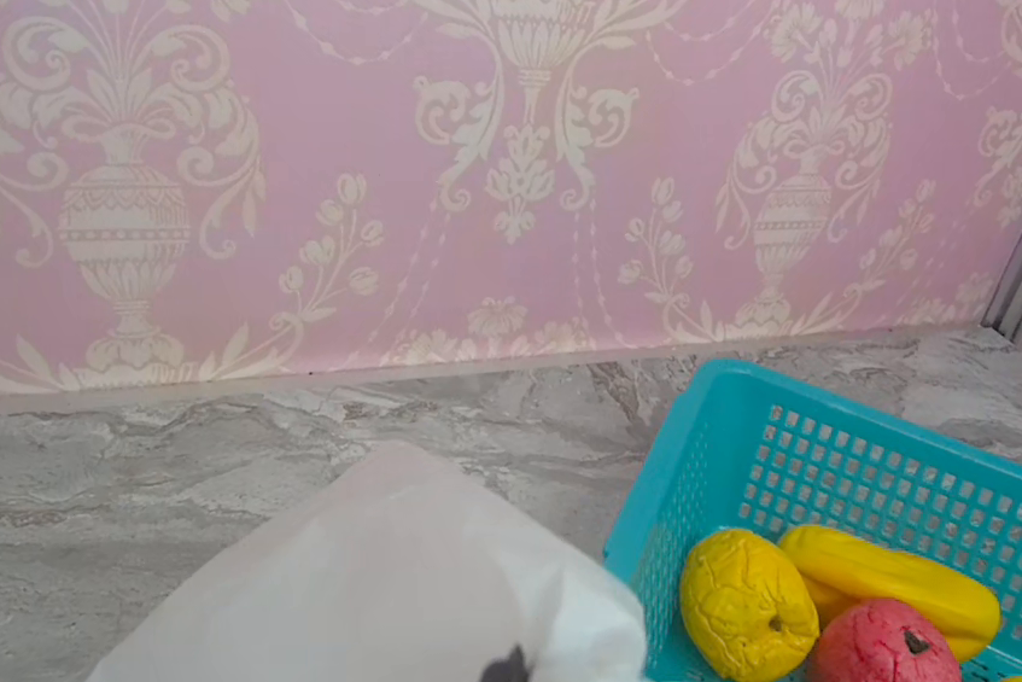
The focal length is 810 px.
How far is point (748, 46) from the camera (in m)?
0.68
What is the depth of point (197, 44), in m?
0.53
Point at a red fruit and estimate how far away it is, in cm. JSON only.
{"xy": [881, 674], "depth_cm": 43.1}
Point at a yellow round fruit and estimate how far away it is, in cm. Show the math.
Position in the image: (752, 623)
Edges: (692, 640), (798, 572)
Apparent size = sqrt((798 - 692)^2 + (640 - 572)^2) = 126 px
True size: about 7.0 cm
Distance from the camera = focal length * true size / apparent size = 810 * 7.0 / 126 = 45.0 cm
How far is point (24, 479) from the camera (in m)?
0.51
